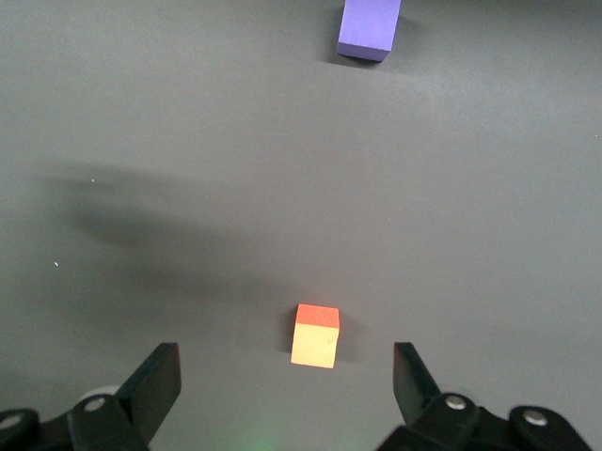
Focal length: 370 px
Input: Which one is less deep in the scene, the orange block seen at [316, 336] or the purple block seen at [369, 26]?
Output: The purple block
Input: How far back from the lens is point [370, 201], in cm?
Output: Around 50.7 centimeters
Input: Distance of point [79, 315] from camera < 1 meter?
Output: Yes
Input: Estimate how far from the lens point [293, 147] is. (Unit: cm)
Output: Around 49.7 centimeters
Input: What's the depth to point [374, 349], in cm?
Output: Around 55.6 centimeters
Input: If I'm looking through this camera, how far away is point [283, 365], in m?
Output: Around 0.572 meters
